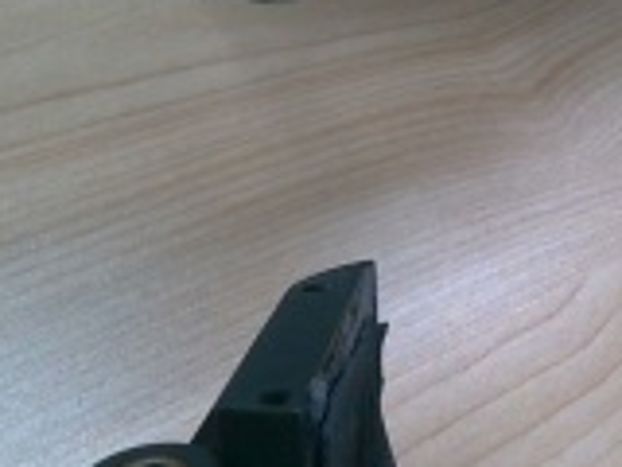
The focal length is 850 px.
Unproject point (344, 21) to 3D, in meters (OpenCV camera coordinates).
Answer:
(0.009, -0.050, 0.207)

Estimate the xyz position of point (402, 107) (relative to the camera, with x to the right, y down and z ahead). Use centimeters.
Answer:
(2.2, -2.9, 20.1)

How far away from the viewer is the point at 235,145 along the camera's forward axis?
0.189 meters

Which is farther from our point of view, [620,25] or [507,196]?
[620,25]

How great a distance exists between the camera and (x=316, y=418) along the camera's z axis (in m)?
0.077

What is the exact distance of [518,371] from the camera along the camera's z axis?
0.588 ft

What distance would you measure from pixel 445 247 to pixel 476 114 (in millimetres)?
37

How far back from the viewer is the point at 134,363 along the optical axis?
0.167 metres

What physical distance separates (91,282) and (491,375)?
0.083m

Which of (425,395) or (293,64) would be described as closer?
(425,395)

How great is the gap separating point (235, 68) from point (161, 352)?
0.066 m

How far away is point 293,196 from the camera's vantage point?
0.187 metres

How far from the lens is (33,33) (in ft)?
0.627

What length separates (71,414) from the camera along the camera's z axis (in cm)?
16.1

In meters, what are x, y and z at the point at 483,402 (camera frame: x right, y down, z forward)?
(0.037, 0.036, 0.175)

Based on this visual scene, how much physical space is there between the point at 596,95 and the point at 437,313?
78mm

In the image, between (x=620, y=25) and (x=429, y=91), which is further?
(x=620, y=25)

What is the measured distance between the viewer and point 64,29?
19.3cm

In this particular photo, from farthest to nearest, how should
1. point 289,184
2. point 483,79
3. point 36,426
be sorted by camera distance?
point 483,79 → point 289,184 → point 36,426

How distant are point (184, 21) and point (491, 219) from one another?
80mm

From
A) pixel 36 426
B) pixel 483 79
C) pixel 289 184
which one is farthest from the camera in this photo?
pixel 483 79

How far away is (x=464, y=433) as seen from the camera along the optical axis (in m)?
0.172

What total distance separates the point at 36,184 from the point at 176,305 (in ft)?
0.116
